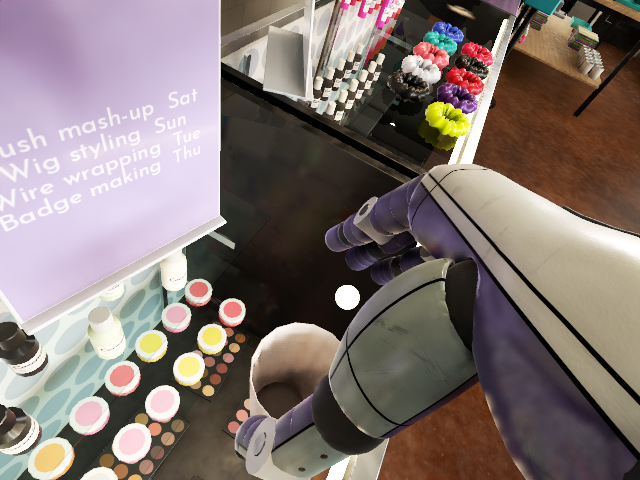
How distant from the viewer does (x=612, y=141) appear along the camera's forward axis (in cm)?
350.1

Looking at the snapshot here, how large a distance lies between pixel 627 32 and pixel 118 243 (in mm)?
8071

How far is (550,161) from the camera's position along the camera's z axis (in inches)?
114.11

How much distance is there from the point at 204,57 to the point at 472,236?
0.27m

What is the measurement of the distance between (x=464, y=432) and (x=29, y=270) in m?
1.49

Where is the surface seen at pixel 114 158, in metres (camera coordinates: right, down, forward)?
(-0.150, -0.060, 0.274)

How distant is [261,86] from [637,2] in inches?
161.05

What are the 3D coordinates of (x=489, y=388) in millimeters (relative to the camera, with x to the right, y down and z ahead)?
(31, 27, 68)

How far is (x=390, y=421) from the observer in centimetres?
8.8

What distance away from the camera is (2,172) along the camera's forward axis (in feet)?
0.73

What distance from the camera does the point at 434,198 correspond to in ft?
0.36

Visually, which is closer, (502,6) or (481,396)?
(481,396)

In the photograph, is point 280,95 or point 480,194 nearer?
point 480,194

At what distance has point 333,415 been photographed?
95 mm

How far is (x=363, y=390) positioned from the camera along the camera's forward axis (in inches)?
3.46

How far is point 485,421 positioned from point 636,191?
2686 millimetres

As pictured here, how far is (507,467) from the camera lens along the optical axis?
133.2 centimetres

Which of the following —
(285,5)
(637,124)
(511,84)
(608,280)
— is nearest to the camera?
(608,280)

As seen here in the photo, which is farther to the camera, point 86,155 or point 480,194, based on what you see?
point 86,155

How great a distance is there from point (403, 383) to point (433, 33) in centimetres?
103.7

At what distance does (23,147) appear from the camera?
0.730ft

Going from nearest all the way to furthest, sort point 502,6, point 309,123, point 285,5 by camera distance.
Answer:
point 309,123
point 502,6
point 285,5

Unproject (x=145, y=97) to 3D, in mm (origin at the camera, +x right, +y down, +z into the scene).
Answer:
(-123, -101, 265)
